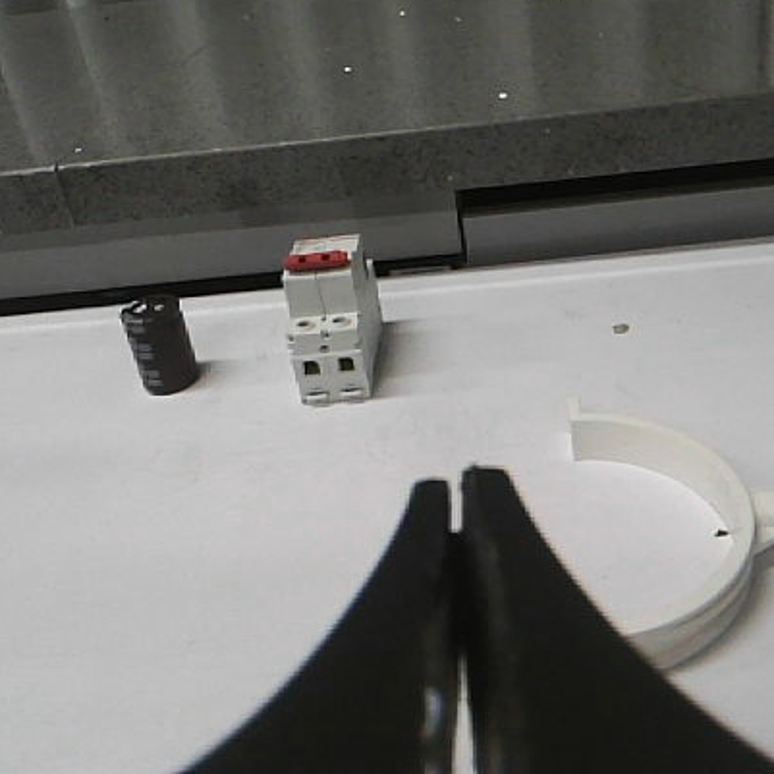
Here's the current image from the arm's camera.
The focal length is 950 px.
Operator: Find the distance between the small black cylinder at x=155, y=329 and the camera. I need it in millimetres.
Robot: 490 millimetres.
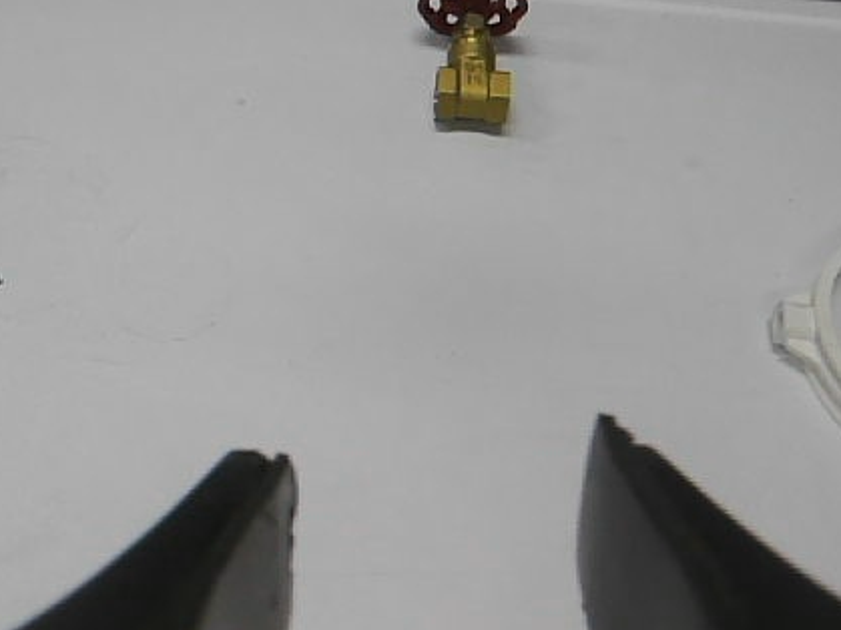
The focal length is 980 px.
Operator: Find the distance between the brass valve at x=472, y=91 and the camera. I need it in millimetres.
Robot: 448 millimetres.
